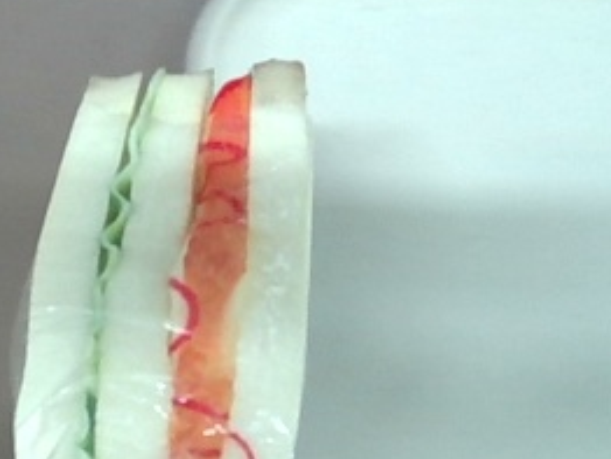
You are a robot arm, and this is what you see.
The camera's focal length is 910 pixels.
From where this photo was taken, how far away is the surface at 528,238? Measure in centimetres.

The camera is 30.8 cm from the surface at 528,238.

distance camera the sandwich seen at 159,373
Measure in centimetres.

It's 12.8 cm away.

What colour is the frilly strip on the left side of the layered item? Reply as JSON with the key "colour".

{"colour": "light green"}

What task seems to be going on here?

A wrapped sandwich seems to be being handled, perhaps to move it or set it down.

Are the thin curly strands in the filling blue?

No, they're red.

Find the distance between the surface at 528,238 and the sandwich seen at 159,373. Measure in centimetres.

Somewhere around 20.4 cm.

